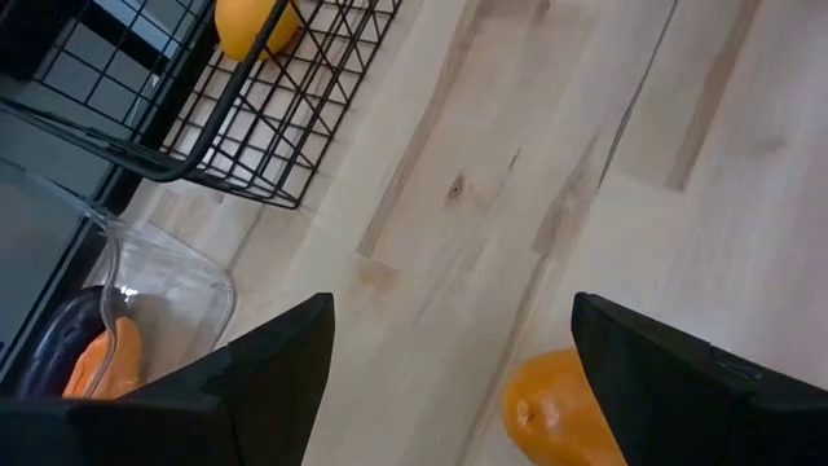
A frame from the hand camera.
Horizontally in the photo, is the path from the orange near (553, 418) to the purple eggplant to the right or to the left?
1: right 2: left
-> 2
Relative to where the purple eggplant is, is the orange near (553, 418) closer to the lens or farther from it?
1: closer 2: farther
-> 1
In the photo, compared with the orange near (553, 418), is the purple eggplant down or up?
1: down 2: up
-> 2
